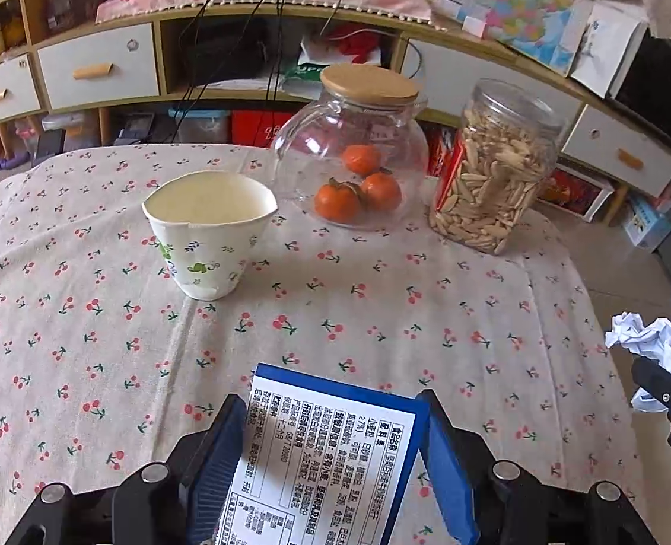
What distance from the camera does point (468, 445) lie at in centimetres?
7.9

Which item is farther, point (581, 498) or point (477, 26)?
point (477, 26)

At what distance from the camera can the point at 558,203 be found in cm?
99.6

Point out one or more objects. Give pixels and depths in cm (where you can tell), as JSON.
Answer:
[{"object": "paper cup", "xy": [210, 230], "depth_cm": 20.8}, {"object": "counter", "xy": [41, 346], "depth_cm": 21.6}, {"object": "crumpled white paper wad", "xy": [657, 343]}, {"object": "clear plastic jar", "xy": [494, 169]}, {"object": "glass jug", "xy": [350, 156]}, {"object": "flat blue-edged box", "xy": [320, 504], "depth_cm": 9.0}]

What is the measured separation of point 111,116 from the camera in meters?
0.80

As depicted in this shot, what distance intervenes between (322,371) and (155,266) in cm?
16.1

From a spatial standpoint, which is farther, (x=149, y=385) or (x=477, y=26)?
(x=477, y=26)

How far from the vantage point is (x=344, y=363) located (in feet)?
0.83

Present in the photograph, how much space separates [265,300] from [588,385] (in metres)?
0.30

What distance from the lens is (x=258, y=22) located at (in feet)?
2.28

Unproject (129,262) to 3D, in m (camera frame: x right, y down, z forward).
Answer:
(-0.174, -0.012, 0.276)

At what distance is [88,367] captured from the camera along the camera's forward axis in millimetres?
214

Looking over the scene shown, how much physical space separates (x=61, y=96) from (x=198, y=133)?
0.42 meters

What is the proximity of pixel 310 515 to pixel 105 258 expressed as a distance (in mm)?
282

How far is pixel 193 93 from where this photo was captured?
755mm

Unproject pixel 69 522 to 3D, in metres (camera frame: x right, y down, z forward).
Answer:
(-0.055, 0.049, 0.046)

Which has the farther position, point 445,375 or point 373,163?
point 373,163

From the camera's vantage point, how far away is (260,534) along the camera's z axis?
8.9 centimetres
